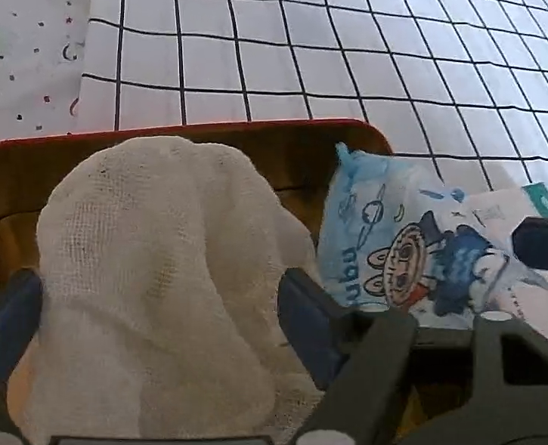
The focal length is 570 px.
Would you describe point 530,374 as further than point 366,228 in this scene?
No

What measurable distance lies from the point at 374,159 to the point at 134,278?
4.27 inches

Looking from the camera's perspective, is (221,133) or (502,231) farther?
(502,231)

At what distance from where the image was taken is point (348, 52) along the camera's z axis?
1.269 feet

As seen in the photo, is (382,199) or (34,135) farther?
(34,135)

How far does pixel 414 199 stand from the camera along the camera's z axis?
0.613ft

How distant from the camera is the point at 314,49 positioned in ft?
1.25

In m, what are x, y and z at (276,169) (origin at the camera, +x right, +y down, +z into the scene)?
(0.001, -0.025, 0.271)

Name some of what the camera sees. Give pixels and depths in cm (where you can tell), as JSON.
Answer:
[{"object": "white gauze cloth", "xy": [158, 245], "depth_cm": 14.1}, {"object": "black-checked white cloth", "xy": [393, 35], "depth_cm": 41.2}, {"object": "blue cloth", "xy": [393, 245], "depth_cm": 18.8}, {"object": "red tin box", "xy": [166, 128]}]

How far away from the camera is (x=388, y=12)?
0.43m

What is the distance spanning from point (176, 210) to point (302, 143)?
0.12 meters

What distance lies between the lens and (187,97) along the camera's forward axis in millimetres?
328

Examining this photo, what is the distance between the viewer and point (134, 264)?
0.448 feet

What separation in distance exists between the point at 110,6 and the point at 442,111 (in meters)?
0.24

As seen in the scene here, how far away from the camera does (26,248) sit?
244mm

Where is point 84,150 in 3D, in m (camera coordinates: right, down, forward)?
(-0.078, -0.029, 0.224)

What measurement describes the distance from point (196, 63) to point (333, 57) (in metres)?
0.10

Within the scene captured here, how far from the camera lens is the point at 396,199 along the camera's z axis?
0.633 feet
